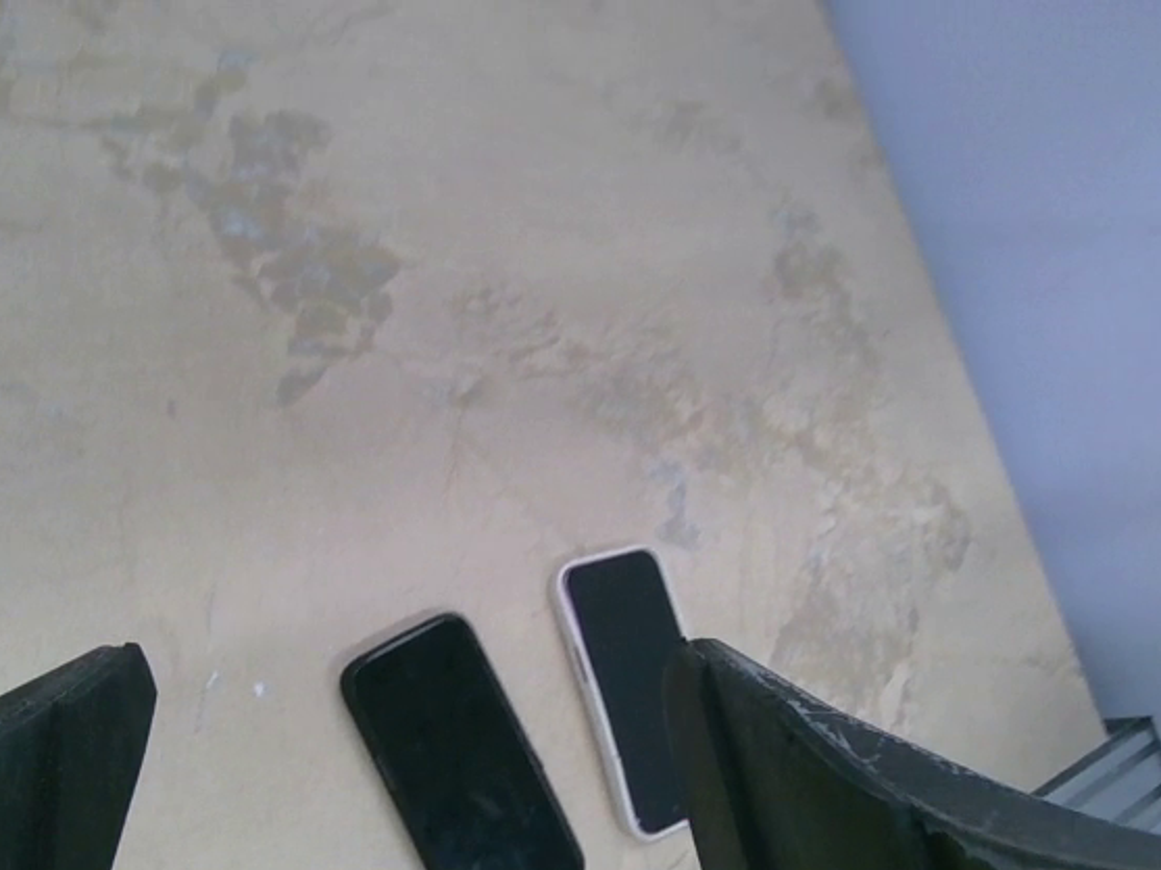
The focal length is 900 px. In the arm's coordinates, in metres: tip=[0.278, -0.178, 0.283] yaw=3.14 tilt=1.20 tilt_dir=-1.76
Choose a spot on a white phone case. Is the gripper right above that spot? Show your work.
White phone case: pixel (563, 603)
Spot straight below the gripper: (158, 752)
Error right in the picture ≈ 0.203 m
Error up in the picture ≈ 0.083 m
Picture right, in the arm's axes = (cos(yaw), sin(yaw)) = (cos(3.14), sin(3.14)) = (-1.000, 0.002)
Picture up, in the arm's axes = (-sin(yaw), cos(yaw)) = (-0.002, -1.000)
Move = error right × picture right + error up × picture up = 0.203 × (-1.000, 0.002) + 0.083 × (-0.002, -1.000) = (-0.203, -0.083) m
New position = tip + move = (0.278, -0.178) + (-0.203, -0.083) = (0.075, -0.261) m
Distance to move = √((-0.203)² + (-0.083)²) = 0.219 m
Lined up (within 0.02 m)? 0.219 ≥ 0.02, so no
